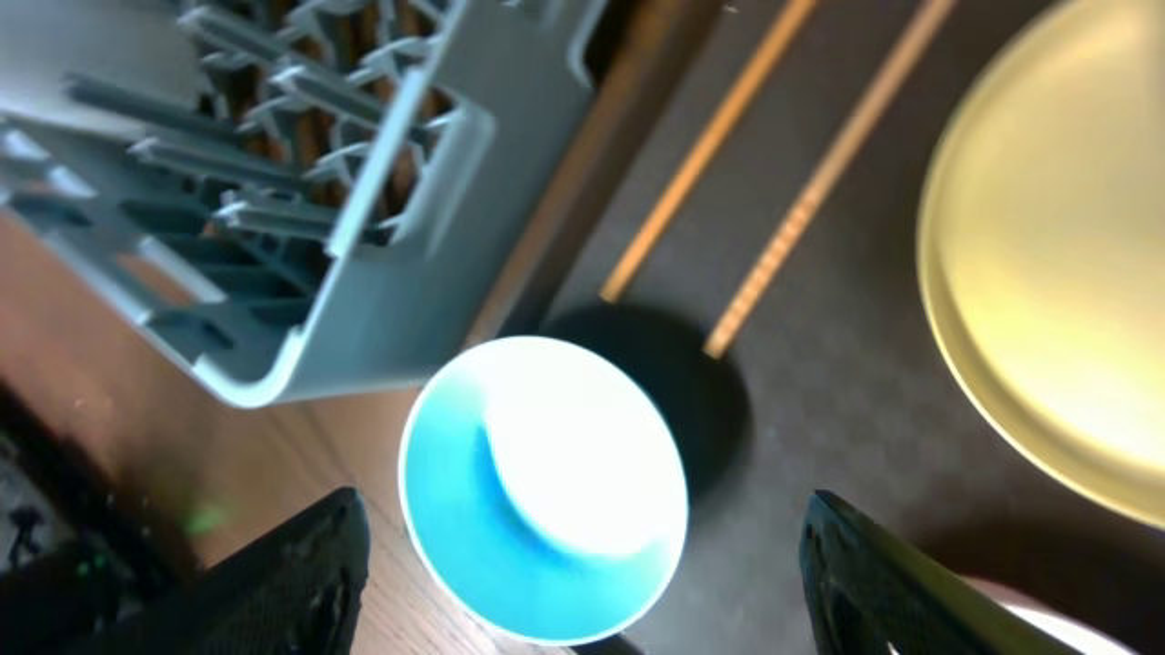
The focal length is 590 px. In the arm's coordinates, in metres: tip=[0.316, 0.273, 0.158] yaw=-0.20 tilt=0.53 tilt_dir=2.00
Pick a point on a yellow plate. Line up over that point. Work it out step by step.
Yellow plate: pixel (1042, 226)
Where the gripper would land: (704, 405)
Gap right in the picture ≈ 0.117 m
Gap up in the picture ≈ 0.071 m
Picture right, in the arm's axes = (cos(yaw), sin(yaw)) = (cos(-0.20), sin(-0.20)) = (0.980, -0.199)
Picture up, in the arm's axes = (-sin(yaw), cos(yaw)) = (0.199, 0.980)
Move = gap right × picture right + gap up × picture up = 0.117 × (0.980, -0.199) + 0.071 × (0.199, 0.980) = (0.129, 0.046) m
Target = tip + move = (0.316, 0.273) + (0.129, 0.046) = (0.445, 0.319) m
Length of the move = √(0.129² + 0.046²) = 0.137 m
Lined up already (within 0.02 m)? 0.137 ≥ 0.02, so no
